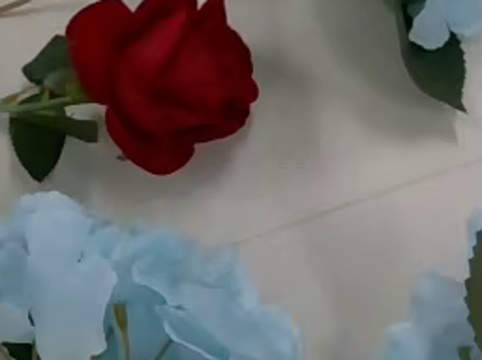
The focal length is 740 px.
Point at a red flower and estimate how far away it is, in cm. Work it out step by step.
Position in the image: (169, 75)
Opposite edges: (98, 102), (242, 43)
Apparent size = √((242 - 98)² + (102 - 43)²) = 156 px
Real size ≈ 7.5 cm
Distance = focal length × real size / apparent size = 740 × 7.5 / 156 = 35.6 cm
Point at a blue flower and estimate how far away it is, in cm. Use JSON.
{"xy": [180, 321], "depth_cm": 24.0}
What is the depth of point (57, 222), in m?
0.260
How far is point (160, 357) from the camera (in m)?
0.254
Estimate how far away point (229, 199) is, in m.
0.362
